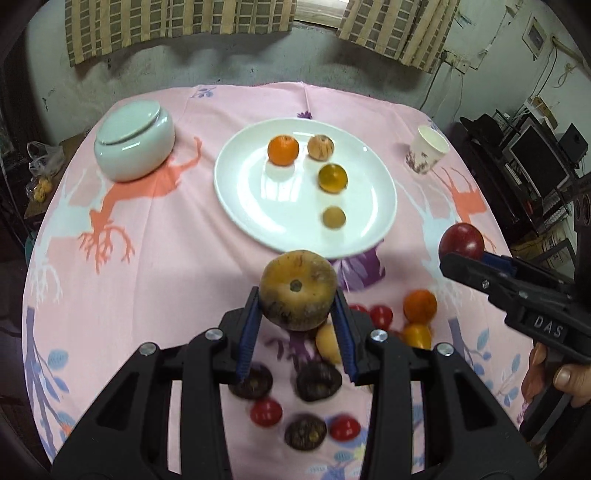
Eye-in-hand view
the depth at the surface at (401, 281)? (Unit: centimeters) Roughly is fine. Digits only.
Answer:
28
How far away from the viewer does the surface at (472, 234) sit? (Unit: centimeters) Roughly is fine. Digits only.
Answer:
13
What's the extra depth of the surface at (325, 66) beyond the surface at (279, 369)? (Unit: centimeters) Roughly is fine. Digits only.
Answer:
57
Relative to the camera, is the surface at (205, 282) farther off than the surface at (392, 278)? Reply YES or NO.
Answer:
NO.
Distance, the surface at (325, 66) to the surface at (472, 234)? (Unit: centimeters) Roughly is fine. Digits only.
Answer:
97
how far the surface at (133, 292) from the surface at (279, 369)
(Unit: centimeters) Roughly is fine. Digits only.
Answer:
18
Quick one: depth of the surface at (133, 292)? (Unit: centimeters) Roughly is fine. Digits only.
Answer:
20
